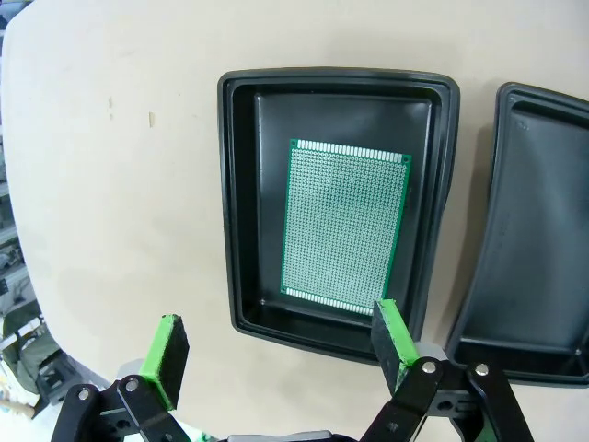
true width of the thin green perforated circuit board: 78mm
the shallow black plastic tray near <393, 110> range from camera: 185mm
